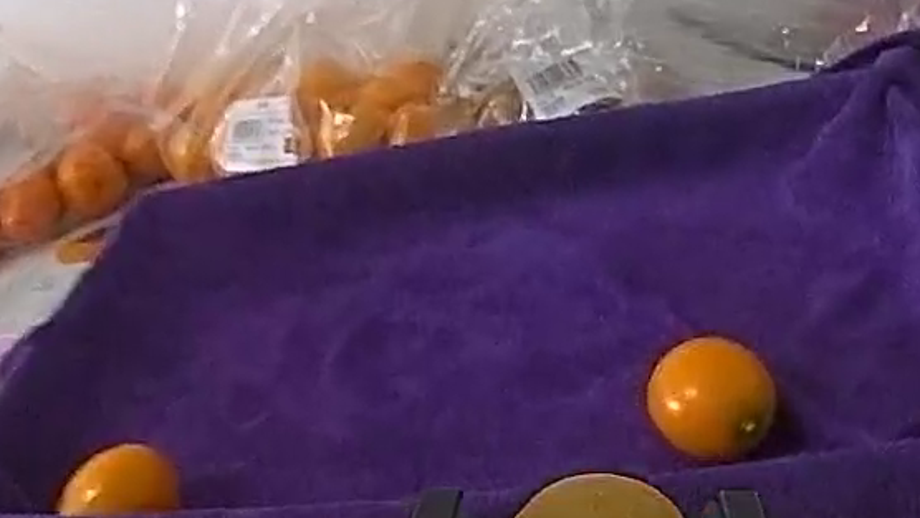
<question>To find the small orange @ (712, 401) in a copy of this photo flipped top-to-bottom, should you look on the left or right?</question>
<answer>right</answer>
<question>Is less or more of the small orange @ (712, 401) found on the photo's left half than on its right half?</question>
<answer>less</answer>
